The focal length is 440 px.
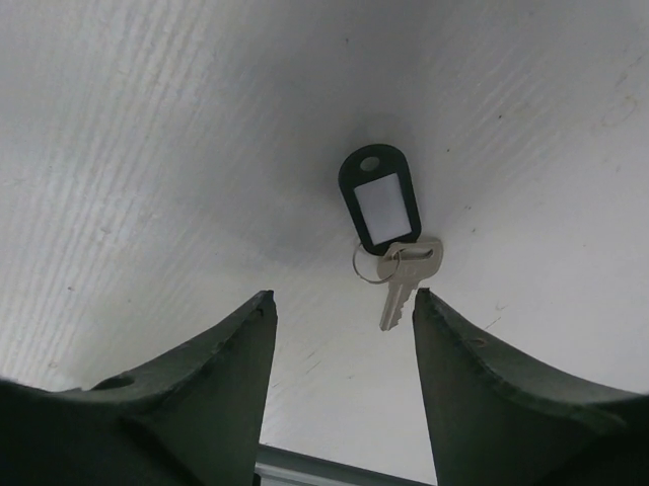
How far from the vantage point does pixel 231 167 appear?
139mm

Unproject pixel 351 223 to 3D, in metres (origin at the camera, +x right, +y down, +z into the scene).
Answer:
(0.010, -0.007, 0.155)

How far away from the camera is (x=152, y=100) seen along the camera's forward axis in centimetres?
12.4

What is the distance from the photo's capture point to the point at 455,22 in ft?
0.369

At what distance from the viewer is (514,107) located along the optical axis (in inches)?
5.05

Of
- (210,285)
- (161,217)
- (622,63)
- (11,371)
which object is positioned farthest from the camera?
(11,371)

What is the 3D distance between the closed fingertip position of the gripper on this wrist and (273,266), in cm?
3.3

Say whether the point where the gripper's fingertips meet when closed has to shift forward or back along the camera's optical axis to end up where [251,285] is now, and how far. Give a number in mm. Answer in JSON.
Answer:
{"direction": "forward", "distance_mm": 24}

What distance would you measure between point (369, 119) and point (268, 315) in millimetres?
66

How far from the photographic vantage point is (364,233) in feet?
0.503

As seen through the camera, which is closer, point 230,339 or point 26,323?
point 230,339

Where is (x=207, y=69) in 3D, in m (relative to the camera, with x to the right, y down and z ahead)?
(-0.031, -0.047, 0.119)

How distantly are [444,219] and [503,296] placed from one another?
0.178 ft

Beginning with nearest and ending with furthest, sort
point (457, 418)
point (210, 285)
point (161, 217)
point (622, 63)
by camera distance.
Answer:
1. point (457, 418)
2. point (622, 63)
3. point (161, 217)
4. point (210, 285)

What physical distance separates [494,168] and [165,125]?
10.3 cm

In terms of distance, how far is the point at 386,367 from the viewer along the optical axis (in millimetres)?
215

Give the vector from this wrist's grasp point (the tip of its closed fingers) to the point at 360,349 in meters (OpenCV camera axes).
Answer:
(0.010, 0.031, 0.055)

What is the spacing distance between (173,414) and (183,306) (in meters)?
0.122

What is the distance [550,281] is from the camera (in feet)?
0.588

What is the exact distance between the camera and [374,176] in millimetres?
136

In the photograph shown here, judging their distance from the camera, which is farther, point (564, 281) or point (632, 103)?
point (564, 281)

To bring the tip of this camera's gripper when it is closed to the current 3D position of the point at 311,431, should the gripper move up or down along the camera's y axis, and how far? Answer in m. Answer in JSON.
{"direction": "down", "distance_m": 0.091}

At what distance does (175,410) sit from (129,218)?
0.102 m

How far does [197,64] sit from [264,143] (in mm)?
28

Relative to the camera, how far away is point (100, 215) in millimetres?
149

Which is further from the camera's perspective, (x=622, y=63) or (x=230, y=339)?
(x=622, y=63)

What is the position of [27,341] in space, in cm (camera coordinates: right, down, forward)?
(-12.5, 4.2, 18.9)
